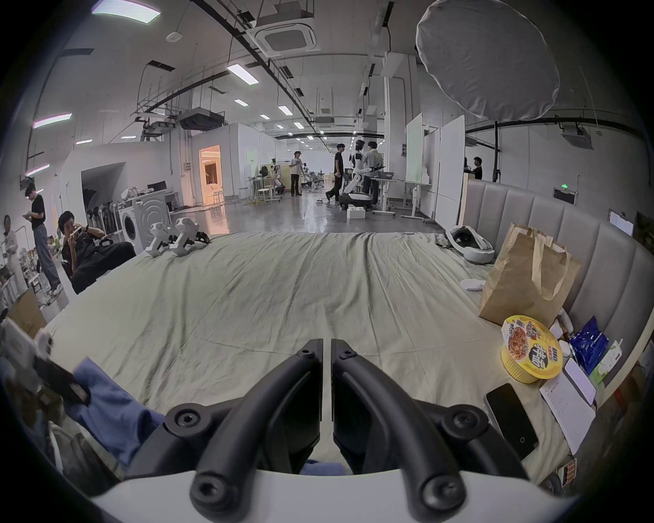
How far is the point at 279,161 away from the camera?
631.6cm

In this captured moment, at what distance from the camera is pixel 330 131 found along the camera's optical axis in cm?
626.9

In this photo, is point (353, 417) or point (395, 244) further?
point (395, 244)

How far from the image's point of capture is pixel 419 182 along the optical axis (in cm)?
331.0

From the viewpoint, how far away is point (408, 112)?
437.6 cm

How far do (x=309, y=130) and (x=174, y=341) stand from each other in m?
7.916

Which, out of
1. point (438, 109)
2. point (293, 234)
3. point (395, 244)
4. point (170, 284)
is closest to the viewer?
point (170, 284)

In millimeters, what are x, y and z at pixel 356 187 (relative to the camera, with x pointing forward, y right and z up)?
(4218, 666, 1705)

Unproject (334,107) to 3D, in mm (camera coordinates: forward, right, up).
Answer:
(5867, 289, 5912)

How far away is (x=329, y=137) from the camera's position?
619.6 centimetres

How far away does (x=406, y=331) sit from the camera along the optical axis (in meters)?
0.384

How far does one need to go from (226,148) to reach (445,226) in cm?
727.8

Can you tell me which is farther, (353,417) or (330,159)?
(330,159)

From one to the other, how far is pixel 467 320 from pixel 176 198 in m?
8.308

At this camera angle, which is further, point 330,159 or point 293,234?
point 330,159

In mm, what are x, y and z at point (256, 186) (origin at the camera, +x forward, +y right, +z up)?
(5754, -2292, 2452)

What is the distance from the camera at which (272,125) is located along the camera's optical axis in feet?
20.156

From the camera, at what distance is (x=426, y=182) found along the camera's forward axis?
3.229m

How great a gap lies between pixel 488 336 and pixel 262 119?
27.785 feet

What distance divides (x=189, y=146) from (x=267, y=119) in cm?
328.9

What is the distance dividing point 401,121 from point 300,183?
3.946m

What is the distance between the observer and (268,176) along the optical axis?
18.987ft

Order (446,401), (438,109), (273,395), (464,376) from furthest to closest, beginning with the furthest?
(438,109), (464,376), (446,401), (273,395)
